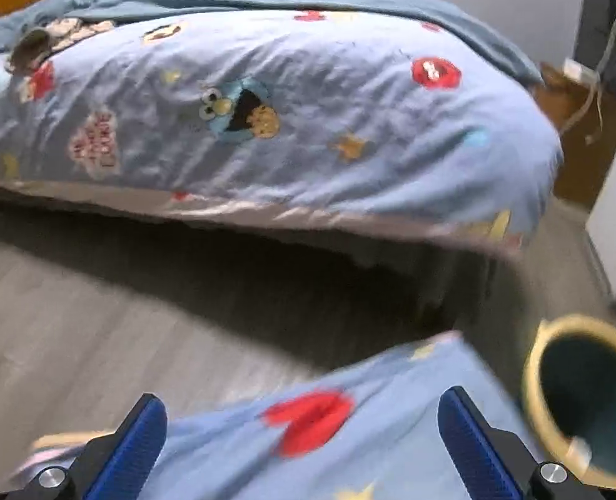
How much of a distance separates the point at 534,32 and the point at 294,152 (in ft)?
9.361

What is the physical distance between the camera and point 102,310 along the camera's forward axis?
0.747m

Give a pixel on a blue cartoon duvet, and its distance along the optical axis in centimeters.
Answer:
(242,112), 60.3 centimeters

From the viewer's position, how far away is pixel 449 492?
0.974ft

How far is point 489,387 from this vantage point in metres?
0.391

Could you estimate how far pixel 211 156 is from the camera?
2.084ft

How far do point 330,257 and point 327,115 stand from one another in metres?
0.429

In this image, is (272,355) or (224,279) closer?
(272,355)

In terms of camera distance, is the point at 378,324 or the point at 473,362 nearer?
the point at 473,362

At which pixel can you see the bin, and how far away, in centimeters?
(598, 400), 44.4 centimeters

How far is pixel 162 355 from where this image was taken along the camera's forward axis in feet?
2.215

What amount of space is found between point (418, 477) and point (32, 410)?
0.671 meters

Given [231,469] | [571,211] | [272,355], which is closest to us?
[231,469]

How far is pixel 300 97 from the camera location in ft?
1.875

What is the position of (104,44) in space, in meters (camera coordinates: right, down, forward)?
(-0.453, -0.481, 0.696)

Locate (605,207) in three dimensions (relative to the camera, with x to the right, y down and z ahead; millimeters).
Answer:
(946, -168, 958)

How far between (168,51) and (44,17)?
2.993 ft

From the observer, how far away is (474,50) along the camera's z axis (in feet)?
1.991

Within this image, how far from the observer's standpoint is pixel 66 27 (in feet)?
2.694
